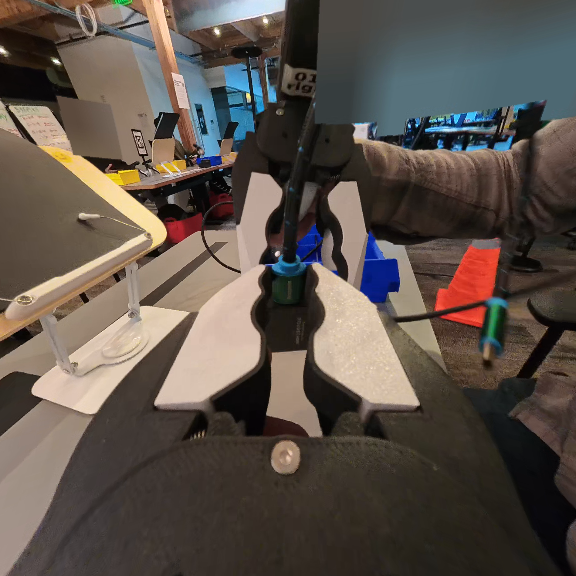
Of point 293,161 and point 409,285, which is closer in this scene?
point 293,161

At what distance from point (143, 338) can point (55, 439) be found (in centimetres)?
17.4

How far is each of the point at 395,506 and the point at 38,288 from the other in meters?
0.383

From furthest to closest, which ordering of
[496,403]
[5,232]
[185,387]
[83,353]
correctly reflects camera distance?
[83,353]
[496,403]
[5,232]
[185,387]

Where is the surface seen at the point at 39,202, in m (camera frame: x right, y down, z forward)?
(-0.354, -0.121, 0.348)

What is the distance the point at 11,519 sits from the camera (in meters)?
0.247

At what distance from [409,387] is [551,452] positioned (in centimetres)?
37.4

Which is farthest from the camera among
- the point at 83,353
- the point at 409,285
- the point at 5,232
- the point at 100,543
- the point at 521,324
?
the point at 521,324

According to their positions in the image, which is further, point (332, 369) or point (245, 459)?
point (332, 369)

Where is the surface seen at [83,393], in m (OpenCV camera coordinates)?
(-0.305, 0.158, 0.365)

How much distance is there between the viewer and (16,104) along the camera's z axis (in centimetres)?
118.6

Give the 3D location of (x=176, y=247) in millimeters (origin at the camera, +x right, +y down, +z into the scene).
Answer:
(-387, -142, 851)

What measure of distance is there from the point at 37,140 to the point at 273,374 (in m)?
1.755

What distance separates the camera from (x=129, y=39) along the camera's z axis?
482.5 cm

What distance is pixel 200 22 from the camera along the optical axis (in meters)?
3.546

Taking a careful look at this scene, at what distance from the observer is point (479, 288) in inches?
50.92

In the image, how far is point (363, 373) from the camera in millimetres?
70

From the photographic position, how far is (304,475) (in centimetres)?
4.7

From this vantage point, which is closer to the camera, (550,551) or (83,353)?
(550,551)

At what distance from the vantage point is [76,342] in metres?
0.471

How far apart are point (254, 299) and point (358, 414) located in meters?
0.056

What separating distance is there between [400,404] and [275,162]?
170 mm

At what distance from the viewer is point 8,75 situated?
484.2 cm
